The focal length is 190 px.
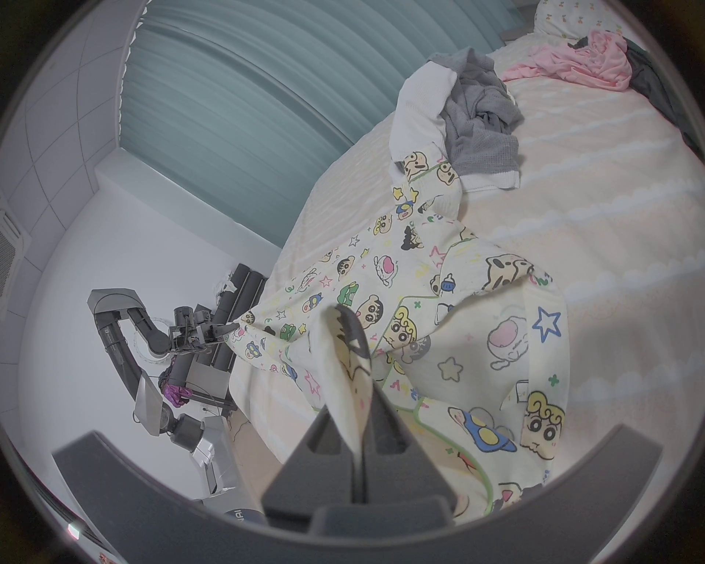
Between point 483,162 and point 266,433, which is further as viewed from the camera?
point 266,433

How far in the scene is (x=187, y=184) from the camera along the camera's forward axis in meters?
1.582

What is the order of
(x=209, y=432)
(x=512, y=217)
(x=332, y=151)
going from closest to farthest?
1. (x=512, y=217)
2. (x=209, y=432)
3. (x=332, y=151)

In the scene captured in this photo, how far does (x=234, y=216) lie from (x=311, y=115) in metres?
1.516

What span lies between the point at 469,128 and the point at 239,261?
2.359 meters

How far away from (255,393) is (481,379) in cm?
50.3

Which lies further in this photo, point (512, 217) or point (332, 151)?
point (332, 151)

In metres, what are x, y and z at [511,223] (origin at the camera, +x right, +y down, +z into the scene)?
(0.172, -0.063, 0.162)

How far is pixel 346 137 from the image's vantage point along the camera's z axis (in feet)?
3.912

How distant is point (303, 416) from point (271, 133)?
1770 mm

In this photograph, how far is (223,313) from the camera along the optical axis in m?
1.789

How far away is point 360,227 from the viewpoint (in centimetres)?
41.5

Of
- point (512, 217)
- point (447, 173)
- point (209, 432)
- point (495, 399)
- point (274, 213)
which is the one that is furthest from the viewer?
point (274, 213)

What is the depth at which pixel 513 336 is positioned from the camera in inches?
4.84

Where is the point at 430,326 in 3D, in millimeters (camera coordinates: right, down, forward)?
(80, 45, 183)

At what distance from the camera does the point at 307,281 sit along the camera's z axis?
45.6cm

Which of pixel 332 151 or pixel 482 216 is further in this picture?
pixel 332 151

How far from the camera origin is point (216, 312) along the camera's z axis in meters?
1.741

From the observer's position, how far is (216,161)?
4.576 feet

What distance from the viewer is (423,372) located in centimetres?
16.9

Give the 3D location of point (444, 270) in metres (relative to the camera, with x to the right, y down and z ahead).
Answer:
(0.091, -0.011, 0.175)

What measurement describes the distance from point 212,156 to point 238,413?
2.644 meters

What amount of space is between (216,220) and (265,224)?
0.596m
